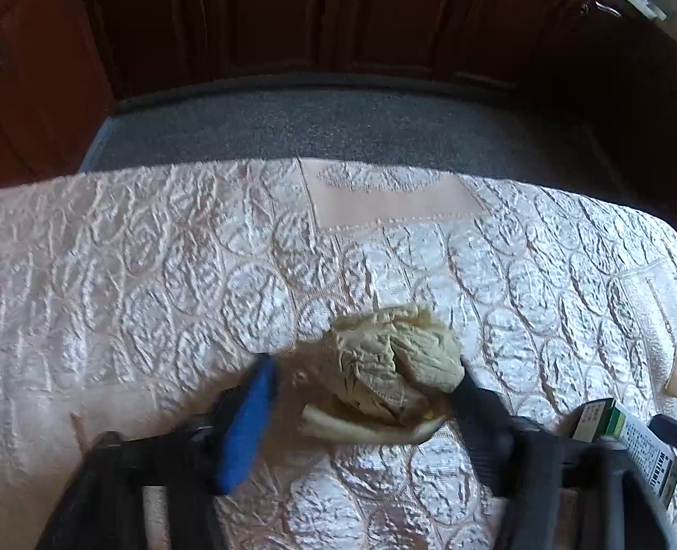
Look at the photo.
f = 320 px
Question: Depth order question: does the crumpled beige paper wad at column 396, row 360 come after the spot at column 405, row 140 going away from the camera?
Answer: no

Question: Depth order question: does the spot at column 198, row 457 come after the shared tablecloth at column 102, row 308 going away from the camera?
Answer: no

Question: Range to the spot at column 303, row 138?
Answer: 0.920 m

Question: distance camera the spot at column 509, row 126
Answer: 1.082 m

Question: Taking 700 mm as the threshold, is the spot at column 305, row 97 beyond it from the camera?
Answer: yes

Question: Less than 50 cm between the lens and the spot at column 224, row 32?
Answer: no

